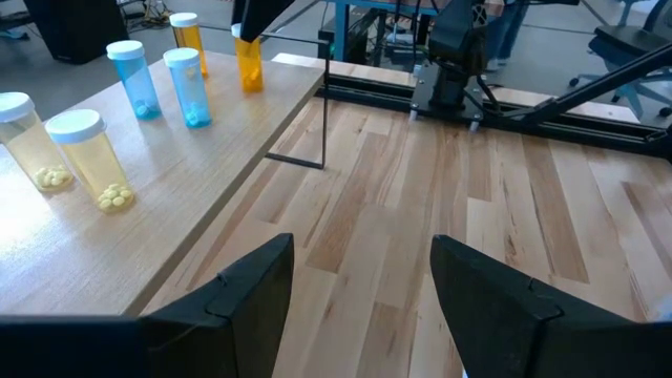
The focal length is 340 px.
- Calling sorted(objects, key=lambda o: o.y) on pixel coordinates with y pointing down, which is first, the small bottle @ [76, 129] or the yellow bottle @ [183, 20]?
- the yellow bottle
- Because of the yellow bottle @ [183, 20], which side of the frame is the risky lane, right or left?
- left
- Seen from the wrist camera, if the arm fetches the small bottle @ [76, 129] and brings it back to the gripper's starting point, is the trip back a move to the left?
- no
